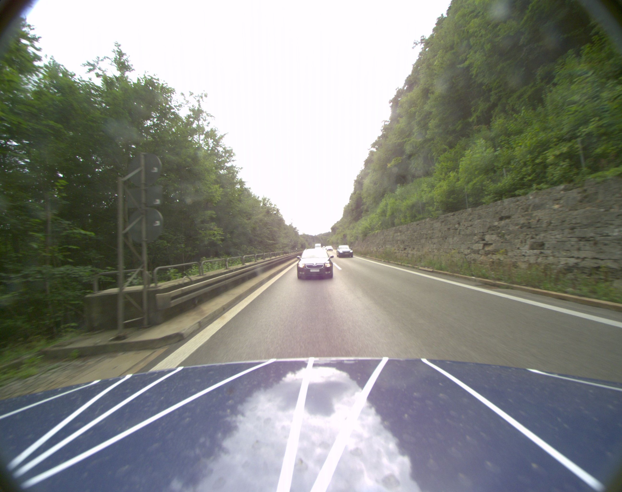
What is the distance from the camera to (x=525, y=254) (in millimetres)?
7620

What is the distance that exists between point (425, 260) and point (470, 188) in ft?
14.3

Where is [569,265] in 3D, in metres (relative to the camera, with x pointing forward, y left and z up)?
(6.30, -7.41, -0.49)

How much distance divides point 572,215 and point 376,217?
2485 centimetres

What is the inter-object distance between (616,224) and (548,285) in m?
2.01

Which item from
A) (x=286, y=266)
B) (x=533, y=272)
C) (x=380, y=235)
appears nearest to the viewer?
(x=533, y=272)

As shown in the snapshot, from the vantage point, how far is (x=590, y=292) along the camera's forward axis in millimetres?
5379

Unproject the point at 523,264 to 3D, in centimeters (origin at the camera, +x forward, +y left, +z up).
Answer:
(755, -731, -56)

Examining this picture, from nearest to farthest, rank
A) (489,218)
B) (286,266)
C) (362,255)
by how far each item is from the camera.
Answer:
(489,218) → (286,266) → (362,255)

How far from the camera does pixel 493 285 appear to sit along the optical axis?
7.62m

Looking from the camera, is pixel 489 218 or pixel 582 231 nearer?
pixel 582 231

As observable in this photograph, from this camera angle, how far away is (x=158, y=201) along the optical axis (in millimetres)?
4447

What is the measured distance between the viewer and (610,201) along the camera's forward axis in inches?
224

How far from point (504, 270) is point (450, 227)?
494cm

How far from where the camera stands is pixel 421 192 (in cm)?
1854

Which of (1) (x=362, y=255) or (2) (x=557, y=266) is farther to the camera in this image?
(1) (x=362, y=255)

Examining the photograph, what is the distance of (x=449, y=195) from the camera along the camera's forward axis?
535 inches

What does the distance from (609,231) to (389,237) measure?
17581 millimetres

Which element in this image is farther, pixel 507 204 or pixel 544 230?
pixel 507 204

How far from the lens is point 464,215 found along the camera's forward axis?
1141 cm

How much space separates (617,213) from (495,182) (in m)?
6.47

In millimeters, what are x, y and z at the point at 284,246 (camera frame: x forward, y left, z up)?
(62456, 7852, 516)

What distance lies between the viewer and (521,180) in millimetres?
8953
